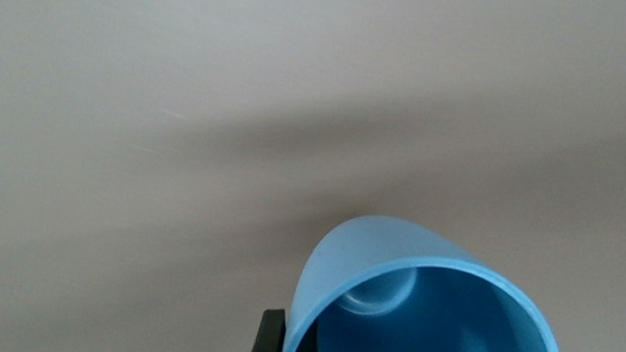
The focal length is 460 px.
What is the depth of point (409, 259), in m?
0.129
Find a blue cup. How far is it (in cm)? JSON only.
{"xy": [400, 301], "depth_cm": 23.9}
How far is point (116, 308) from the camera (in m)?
0.334
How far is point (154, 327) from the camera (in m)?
0.339
